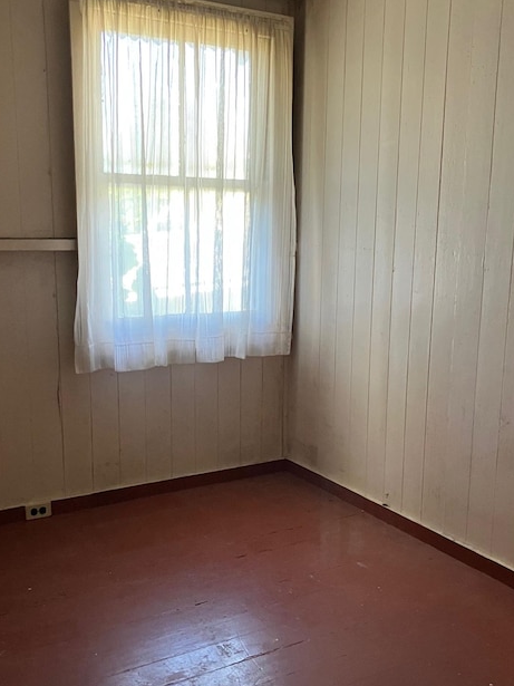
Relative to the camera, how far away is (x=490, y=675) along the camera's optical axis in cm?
236

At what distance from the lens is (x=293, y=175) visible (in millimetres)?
3970

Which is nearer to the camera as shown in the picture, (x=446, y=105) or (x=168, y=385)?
(x=446, y=105)

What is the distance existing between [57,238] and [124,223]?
0.31 metres

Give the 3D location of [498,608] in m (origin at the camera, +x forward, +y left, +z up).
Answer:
(2.77, -0.89, -0.98)

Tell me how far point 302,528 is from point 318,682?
3.89ft

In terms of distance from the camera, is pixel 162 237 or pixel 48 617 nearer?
pixel 48 617

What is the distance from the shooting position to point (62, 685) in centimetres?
231

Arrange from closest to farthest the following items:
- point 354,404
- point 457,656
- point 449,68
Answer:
point 457,656 → point 449,68 → point 354,404

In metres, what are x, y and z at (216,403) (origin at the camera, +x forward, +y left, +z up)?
(4.05, 0.21, -0.32)

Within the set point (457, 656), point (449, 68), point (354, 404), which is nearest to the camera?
point (457, 656)

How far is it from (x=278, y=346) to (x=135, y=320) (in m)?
0.81

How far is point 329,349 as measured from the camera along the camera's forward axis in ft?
12.8

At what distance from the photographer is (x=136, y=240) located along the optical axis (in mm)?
3536

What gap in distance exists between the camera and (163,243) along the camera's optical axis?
142 inches

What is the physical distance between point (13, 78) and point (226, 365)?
166cm

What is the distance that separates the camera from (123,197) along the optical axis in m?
3.49

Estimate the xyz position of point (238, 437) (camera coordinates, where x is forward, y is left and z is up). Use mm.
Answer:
(4146, 102, -513)

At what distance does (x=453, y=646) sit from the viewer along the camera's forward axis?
2522mm

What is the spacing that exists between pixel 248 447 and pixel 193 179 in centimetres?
147

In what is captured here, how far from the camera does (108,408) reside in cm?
375

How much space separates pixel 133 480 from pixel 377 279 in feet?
5.13

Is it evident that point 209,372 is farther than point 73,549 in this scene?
Yes
